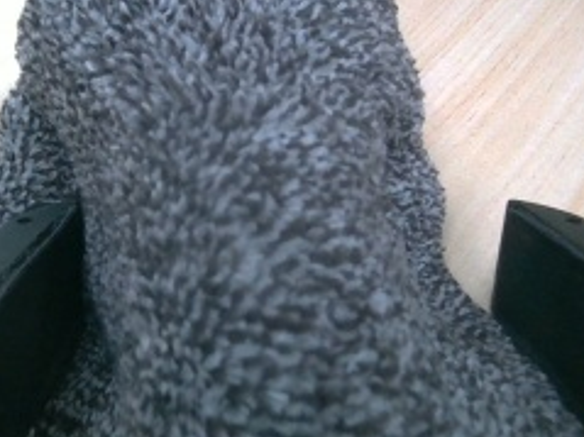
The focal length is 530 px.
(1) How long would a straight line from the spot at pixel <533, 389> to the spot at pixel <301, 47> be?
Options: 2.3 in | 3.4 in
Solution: 2.3 in
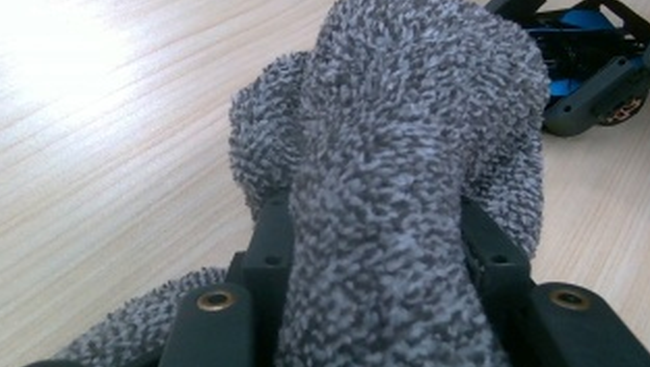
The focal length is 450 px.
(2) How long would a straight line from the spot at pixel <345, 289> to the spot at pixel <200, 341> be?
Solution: 0.9 in.
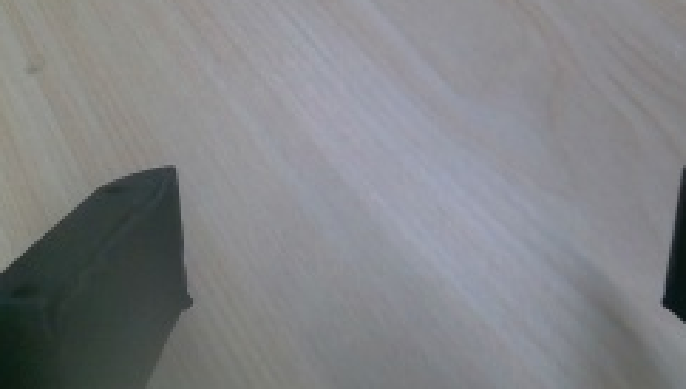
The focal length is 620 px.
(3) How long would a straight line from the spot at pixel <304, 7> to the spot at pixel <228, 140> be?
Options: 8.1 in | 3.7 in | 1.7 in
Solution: 1.7 in
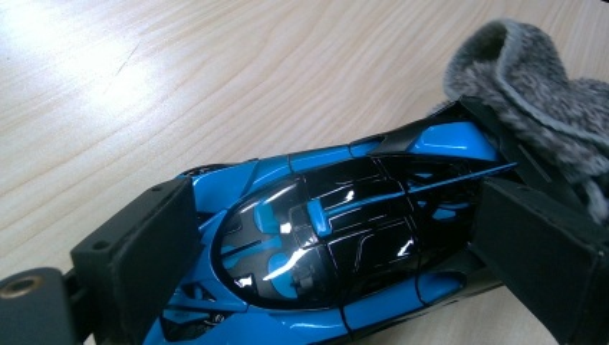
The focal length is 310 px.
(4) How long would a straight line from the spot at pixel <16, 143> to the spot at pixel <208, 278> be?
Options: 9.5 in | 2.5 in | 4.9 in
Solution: 4.9 in
